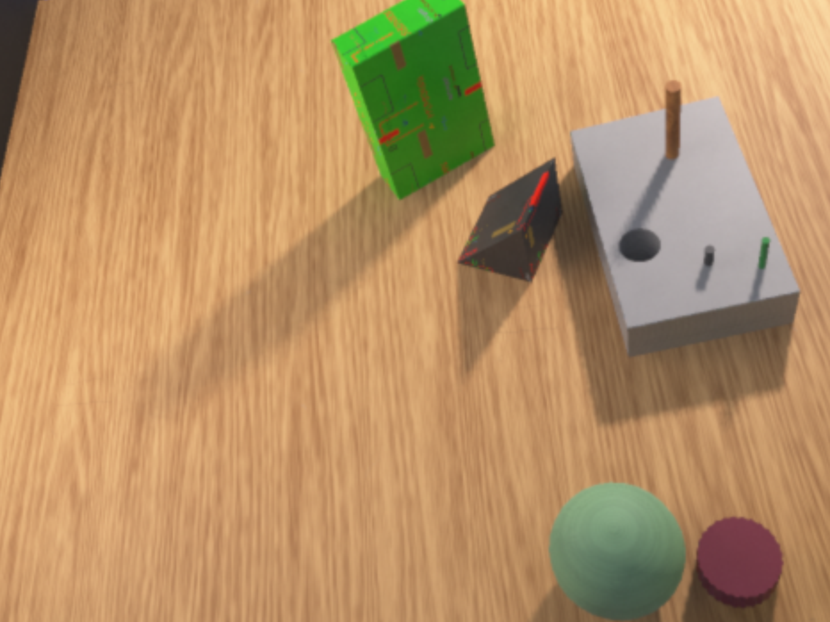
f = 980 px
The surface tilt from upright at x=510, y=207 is 43 deg.
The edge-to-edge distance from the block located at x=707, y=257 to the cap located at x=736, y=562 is 12.1 cm.
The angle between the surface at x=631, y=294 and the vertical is 90 deg.
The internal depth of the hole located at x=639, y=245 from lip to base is 2.9 cm.
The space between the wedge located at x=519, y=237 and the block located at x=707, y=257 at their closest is 1.7 cm.
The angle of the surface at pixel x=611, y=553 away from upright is 70 deg.
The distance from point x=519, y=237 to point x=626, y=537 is 21.3 cm.
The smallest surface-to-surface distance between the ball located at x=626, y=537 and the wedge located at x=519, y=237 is 16.9 cm.
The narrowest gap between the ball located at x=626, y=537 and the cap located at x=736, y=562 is 0.9 cm.
